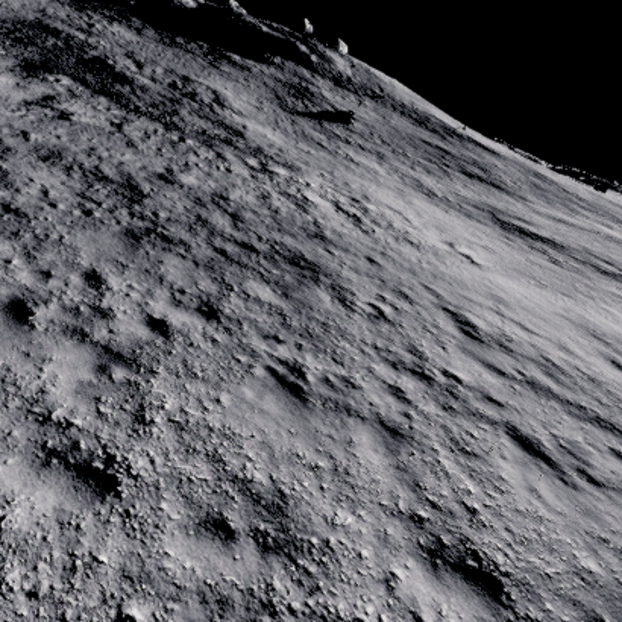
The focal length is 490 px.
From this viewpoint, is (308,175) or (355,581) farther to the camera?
(308,175)

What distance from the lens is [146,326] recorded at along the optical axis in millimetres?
7854

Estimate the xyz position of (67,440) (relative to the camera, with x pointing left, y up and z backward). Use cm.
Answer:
(259, -137, -536)

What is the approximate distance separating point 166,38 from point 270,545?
50942 mm

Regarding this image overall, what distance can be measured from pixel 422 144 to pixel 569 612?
46.5 metres

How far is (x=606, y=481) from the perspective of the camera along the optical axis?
299 inches

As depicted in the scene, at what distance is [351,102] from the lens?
5190cm

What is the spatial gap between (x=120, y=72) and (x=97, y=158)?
18.1 m

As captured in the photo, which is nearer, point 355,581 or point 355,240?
point 355,581

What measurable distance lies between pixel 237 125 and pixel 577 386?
24.5 metres

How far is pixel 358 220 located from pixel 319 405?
41.5 feet

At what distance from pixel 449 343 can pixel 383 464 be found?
4.94 m

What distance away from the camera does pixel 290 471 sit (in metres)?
5.88

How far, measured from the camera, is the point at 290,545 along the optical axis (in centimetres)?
498

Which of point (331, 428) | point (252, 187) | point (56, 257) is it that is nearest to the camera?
point (331, 428)

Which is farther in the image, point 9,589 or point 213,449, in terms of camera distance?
point 213,449

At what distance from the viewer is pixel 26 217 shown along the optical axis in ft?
33.9

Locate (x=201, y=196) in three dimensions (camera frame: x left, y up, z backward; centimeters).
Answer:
(347, 368, -1537)

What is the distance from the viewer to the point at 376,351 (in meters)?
9.39

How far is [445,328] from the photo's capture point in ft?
37.6

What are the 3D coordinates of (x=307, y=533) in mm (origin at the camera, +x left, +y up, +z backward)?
(28, -2275, -5162)

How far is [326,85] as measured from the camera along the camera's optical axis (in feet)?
178

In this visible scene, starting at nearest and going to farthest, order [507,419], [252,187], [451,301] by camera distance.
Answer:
[507,419]
[451,301]
[252,187]
